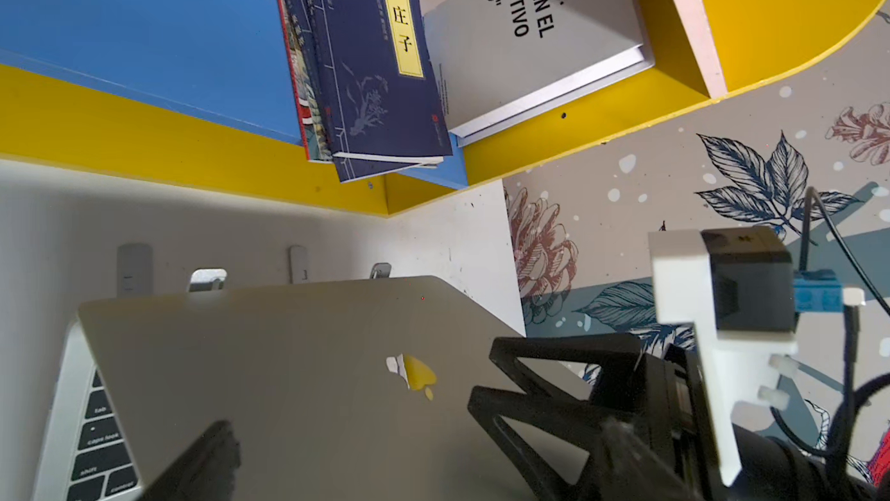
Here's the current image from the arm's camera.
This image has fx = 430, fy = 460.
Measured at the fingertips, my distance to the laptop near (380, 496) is 11.3 cm.
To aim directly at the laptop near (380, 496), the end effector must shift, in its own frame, down.
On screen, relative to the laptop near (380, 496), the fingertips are higher.
